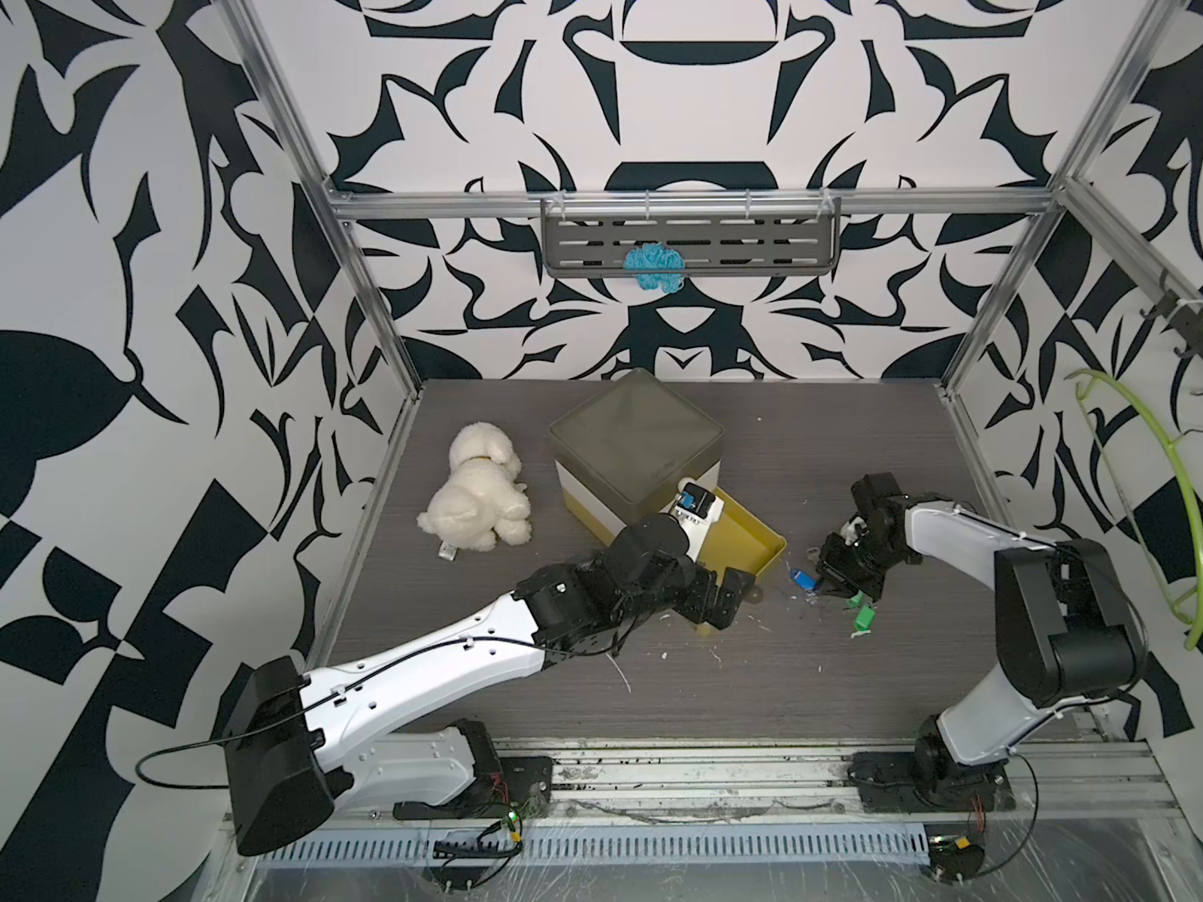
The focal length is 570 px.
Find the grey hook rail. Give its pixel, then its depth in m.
(1200, 337), 0.663 m
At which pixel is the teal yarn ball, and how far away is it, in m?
(650, 255), 0.927 m
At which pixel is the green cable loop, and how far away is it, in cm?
(1198, 618), 65.3 cm
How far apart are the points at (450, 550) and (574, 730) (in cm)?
35.2
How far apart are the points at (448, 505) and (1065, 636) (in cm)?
79.7
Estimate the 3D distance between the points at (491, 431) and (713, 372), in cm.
50.0
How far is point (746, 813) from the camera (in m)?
0.733
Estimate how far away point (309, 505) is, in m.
0.921
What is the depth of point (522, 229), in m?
0.998
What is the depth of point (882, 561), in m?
0.784
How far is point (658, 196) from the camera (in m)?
0.930
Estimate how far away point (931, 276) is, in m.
1.079
